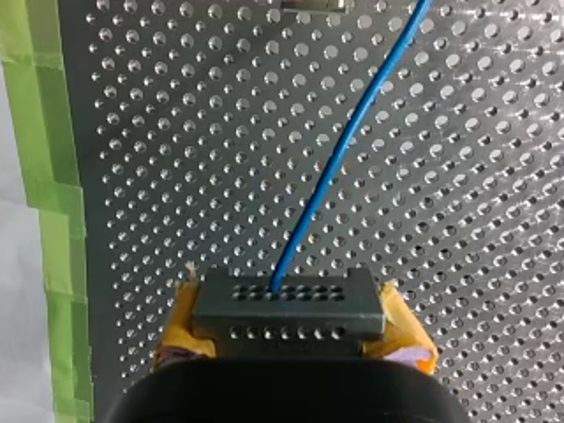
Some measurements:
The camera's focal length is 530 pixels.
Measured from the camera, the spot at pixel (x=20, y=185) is 17.4 in away.
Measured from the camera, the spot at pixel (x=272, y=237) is 16.7 in away.
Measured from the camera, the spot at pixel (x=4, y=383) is 21.6 in away.
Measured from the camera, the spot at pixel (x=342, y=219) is 16.2 in away.
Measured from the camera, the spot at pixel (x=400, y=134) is 14.7 in away.
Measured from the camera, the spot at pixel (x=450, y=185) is 15.1 in away.
